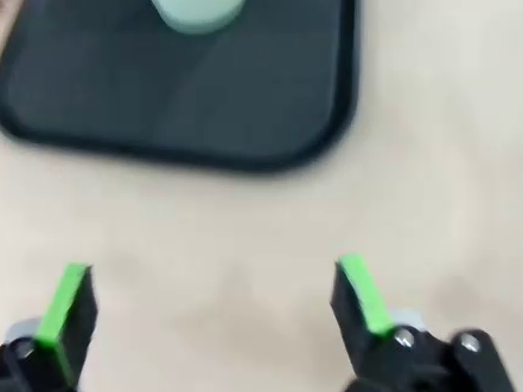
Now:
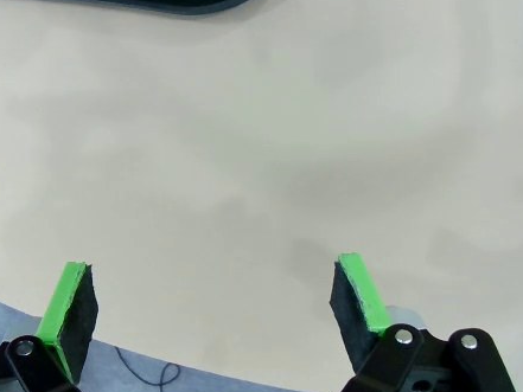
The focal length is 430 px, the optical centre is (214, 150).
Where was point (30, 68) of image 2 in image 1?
[89, 227]
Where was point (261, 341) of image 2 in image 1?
out of view
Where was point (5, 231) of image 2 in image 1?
hidden
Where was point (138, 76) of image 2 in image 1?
[201, 237]
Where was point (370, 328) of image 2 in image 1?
on the gripper
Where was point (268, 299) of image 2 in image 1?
out of view
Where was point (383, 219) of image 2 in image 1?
hidden
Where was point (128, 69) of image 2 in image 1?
[191, 231]
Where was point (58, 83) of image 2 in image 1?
[120, 243]
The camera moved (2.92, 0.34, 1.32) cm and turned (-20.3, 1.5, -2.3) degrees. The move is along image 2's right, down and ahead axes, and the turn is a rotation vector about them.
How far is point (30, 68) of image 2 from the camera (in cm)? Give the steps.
Match in image 1: (89, 227)
Lens distortion: too large to triangulate
Estimated depth ≈ 25.5 cm
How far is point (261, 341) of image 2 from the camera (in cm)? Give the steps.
Match in image 1: out of view, so can't triangulate
Estimated depth ≈ 24.2 cm
